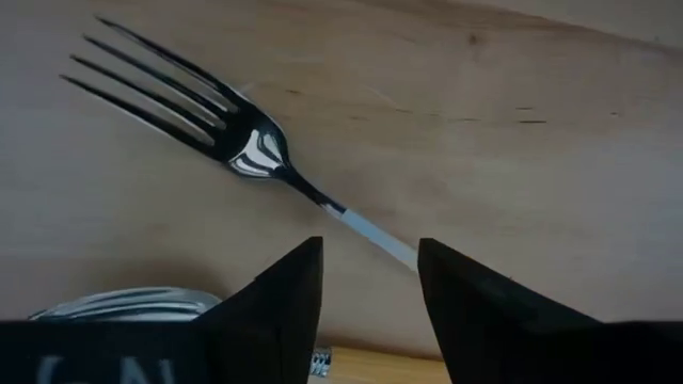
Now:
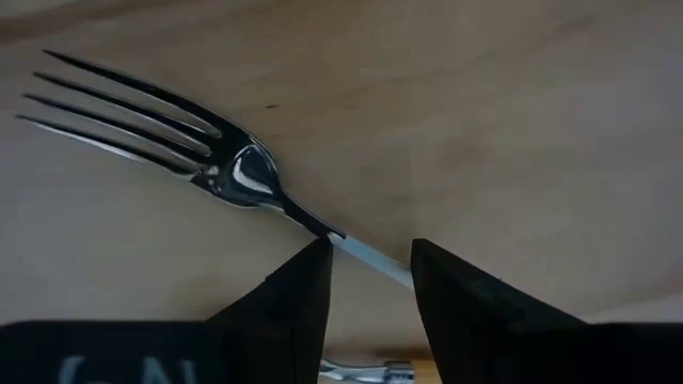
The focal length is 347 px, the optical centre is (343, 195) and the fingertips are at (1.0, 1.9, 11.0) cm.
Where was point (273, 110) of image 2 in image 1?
[289, 96]
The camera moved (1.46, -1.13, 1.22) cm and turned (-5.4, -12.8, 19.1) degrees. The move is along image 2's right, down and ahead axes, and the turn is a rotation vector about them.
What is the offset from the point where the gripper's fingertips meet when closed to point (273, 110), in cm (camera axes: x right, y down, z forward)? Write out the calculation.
In image 1: (289, 96)
Lens distortion: small
With the camera's turn undone = (289, 96) rotated by (5.4, 12.8, -19.1) degrees = (330, 73)
Parallax in x = 330 - 273 = 57 px
Pixels from centre = 330 - 343 = -13 px
Depth = (focal length · move right - pixels from centre · move ahead) / parallax = (347 · 1.46 - (-13) · 1.22) / 57 = (506.62 - (-15.86)) / 57 = 522.48 / 57 = 9.2 cm
Right of the camera = (x - centre x) · depth / focal length = (273 - 343) · 9.2 / 347 = -1.9 cm
Down from the camera = (y - centre y) · depth / focal length = (110 - 195) · 9.2 / 347 = -2.3 cm
Offset = (right, down, depth) - fingertips = (-1.9, -2.3, 9.2) - (1.0, 1.9, 11.0) = (-2.9, -4.2, -1.8) cm
Would the fingertips close on that exact spot? no
